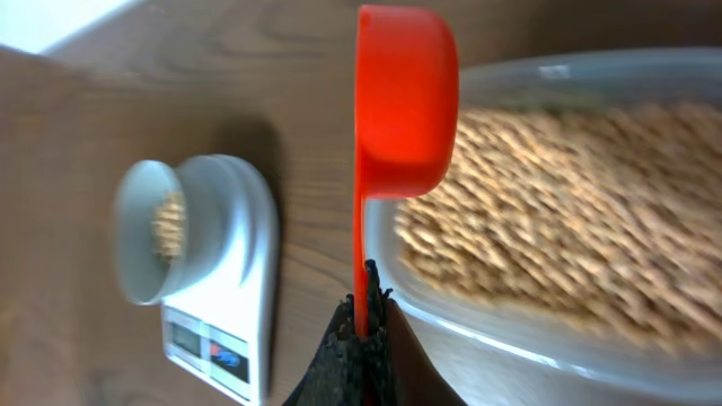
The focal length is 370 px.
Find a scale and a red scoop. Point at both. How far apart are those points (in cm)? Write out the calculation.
Scale: pixel (214, 289), depth ≈ 33.2 cm
Red scoop: pixel (407, 63), depth ≈ 10.0 cm
Offset across the image ≈ 18.6 cm
Depth offset = 33.2 − 10.0 = 23.2 cm
Straight-line distance = √(offset across the image² + depth offset²) = √(18.6² + 23.2²) = 29.7 cm
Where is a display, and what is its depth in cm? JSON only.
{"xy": [234, 362], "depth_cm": 32.8}
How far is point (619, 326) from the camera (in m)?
0.142
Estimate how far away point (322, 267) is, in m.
0.299
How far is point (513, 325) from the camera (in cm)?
15.9
